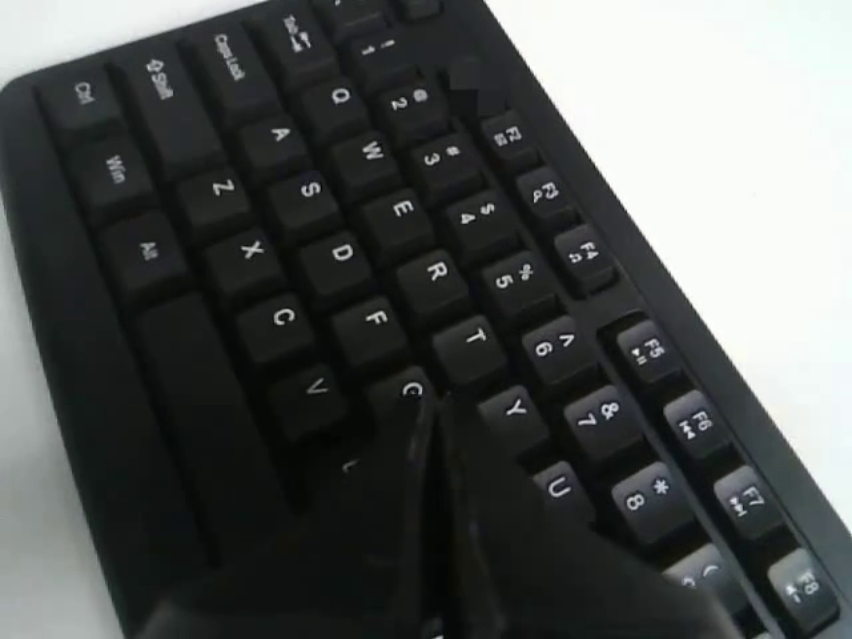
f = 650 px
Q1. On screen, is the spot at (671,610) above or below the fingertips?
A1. below

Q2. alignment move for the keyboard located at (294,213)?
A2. left by 1.3 inches; up by 1.4 inches

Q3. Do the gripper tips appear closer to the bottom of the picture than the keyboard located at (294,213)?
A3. yes

